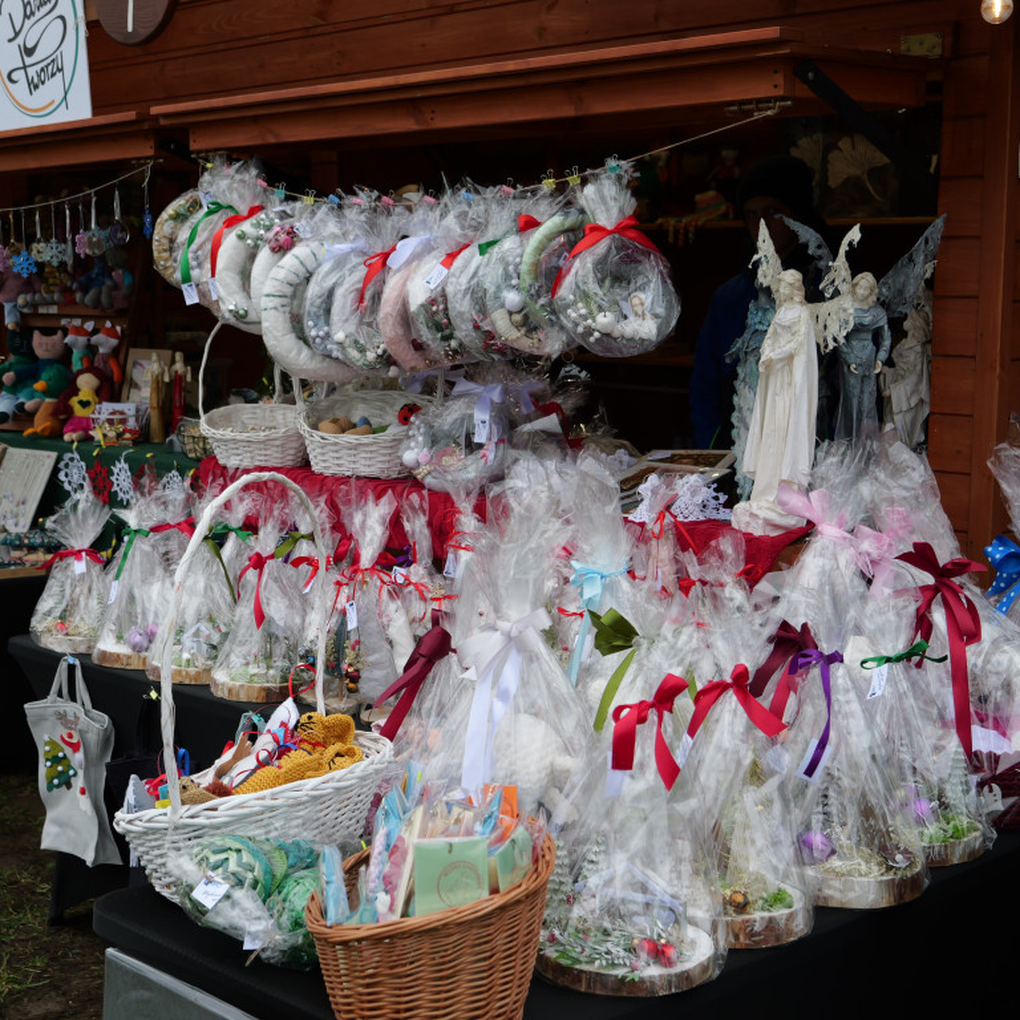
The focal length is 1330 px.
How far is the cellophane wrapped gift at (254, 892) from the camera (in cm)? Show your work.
Opposite edges: (175, 882), (319, 882)
Actual size ≈ 21.1 cm
Apparent size = 319 - 175 = 144 px
Distance = focal length * actual size / apparent size = 1330 * 21.1 / 144 = 194.9 cm
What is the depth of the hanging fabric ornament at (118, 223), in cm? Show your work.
Opposite edges: (115, 186), (115, 246)
Actual size ≈ 26.6 cm
Apparent size = 246 - 186 = 60 px
Distance = focal length * actual size / apparent size = 1330 * 26.6 / 60 = 589.6 cm
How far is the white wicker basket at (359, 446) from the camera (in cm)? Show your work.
Opposite edges: (298, 406), (429, 405)
Actual size ≈ 39.5 cm
Apparent size = sqrt((429 - 298)^2 + (406 - 405)^2) = 131 px
Distance = focal length * actual size / apparent size = 1330 * 39.5 / 131 = 401.0 cm
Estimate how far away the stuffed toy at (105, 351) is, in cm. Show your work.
Opposite edges: (111, 322), (115, 390)
Actual size ≈ 34.0 cm
Apparent size = sqrt((115 - 111)^2 + (390 - 322)^2) = 68 px
Distance = focal length * actual size / apparent size = 1330 * 34.0 / 68 = 665.0 cm
